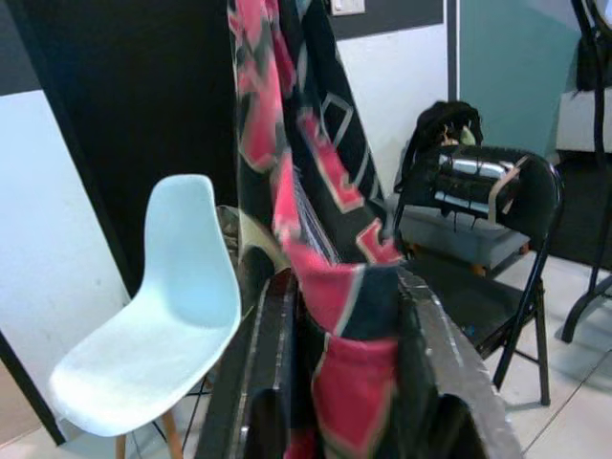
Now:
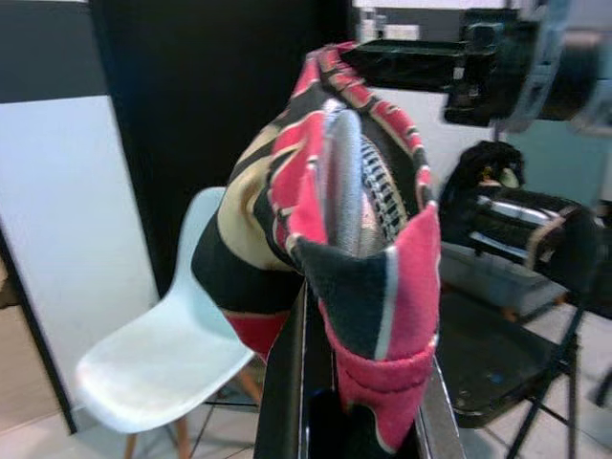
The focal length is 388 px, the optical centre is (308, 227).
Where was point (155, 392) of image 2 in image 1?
[137, 391]
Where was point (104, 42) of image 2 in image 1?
[28, 32]
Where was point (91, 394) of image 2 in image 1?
[68, 402]
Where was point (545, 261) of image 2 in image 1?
[506, 212]
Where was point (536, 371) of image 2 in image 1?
[507, 318]
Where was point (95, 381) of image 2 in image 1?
[72, 389]
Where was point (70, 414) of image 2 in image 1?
[55, 426]
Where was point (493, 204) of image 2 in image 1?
[453, 162]
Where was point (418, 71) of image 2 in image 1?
moved
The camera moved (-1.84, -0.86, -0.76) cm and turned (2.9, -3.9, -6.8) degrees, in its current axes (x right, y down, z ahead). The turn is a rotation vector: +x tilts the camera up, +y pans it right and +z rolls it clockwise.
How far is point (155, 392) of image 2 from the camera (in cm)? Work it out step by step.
In image 1: (137, 391)
Lens distortion: small
Corrected for the turn = (137, 391) rotated by (-2.9, 3.9, 6.8) degrees = (145, 390)
Disparity in x = 145 − 155 = -10 px
Pixels from centre = 145 − 308 = -163 px
Depth = (focal length × move right − pixels from centre × move ahead) ÷ disparity = (388 × (-1.84) − (-163) × (-0.76)) ÷ (-10) = (-713.92 − 123.88) ÷ (-10) = -837.8 ÷ (-10) = 83.8 cm
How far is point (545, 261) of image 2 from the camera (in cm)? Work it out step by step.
In image 1: (506, 212)
Lens distortion: small
Corrected for the turn = (506, 212) rotated by (-2.9, 3.9, 6.8) degrees = (540, 257)
Disparity in x = 540 − 545 = -5 px, too small to triangulate
Depth ≈ 100.6 cm
